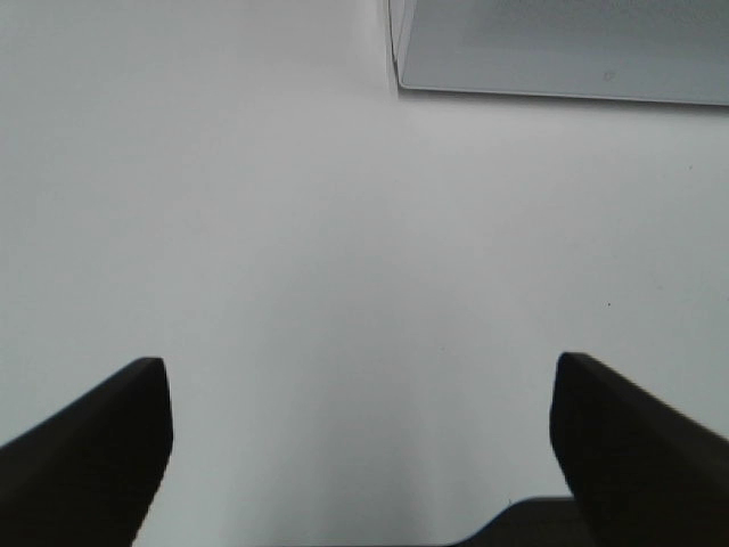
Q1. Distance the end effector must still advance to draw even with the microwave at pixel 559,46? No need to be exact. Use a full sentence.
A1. Ignoring sideways offset, the microwave at pixel 559,46 is ahead of the fingertips along the gripper's axis by 34 cm.

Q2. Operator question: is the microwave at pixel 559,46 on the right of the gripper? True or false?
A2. true

